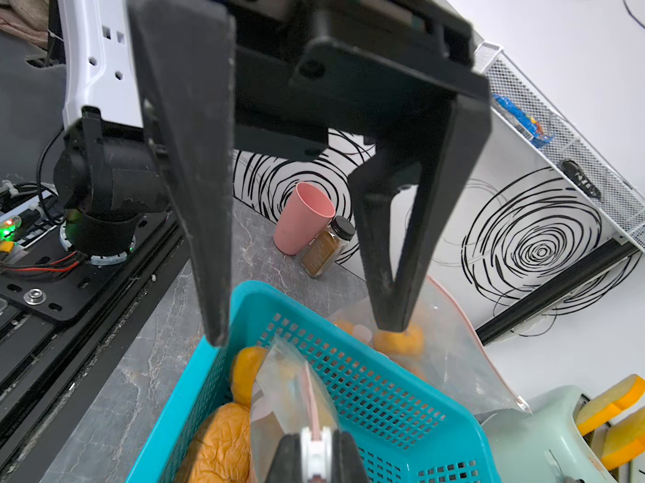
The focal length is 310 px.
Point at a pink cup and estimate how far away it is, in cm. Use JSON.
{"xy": [310, 210], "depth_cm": 48.2}
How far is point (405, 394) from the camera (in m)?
0.37
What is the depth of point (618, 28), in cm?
43.4
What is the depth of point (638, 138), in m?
0.51
